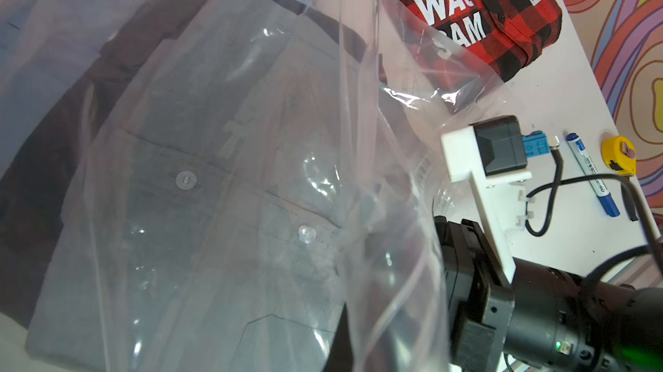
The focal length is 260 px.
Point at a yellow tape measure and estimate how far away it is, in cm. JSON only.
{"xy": [618, 151], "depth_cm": 44.4}
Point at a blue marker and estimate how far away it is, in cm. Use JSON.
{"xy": [582, 157], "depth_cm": 42.3}
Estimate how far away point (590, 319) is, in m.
0.155
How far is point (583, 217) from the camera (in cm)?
41.2
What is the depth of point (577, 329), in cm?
15.2
